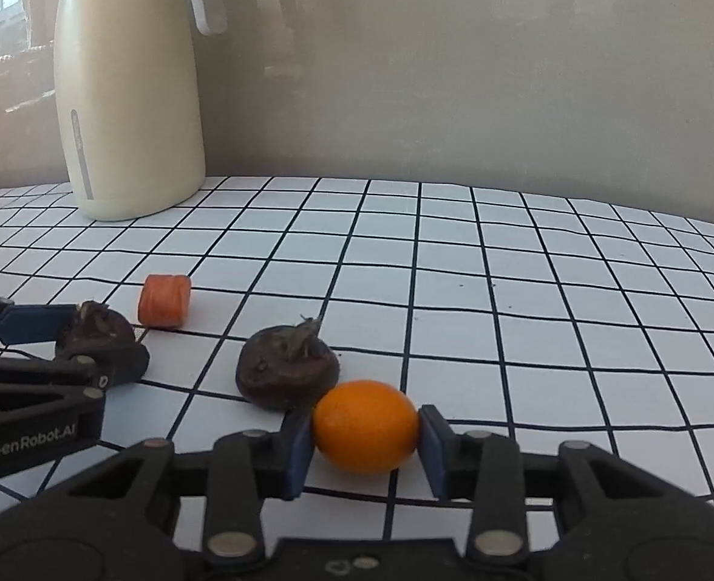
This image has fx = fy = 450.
**How far does the camera sit from the spot at pixel [631, 352]?
[A] 77.0 centimetres
[B] 21.5 centimetres
[C] 40.7 centimetres
[D] 145.7 centimetres**
B

**What is the depth value of the spot at pixel [623, 229]?
[A] 34.7 centimetres
[B] 24.2 centimetres**
A

**Looking at this photo, what's the depth of the spot at pixel [221, 296]?
[A] 18.6 centimetres
[B] 26.2 centimetres**
B

**which one is more distant the spot at pixel [276, 392] or the spot at pixel [479, 295]
[A] the spot at pixel [479, 295]
[B] the spot at pixel [276, 392]**
A

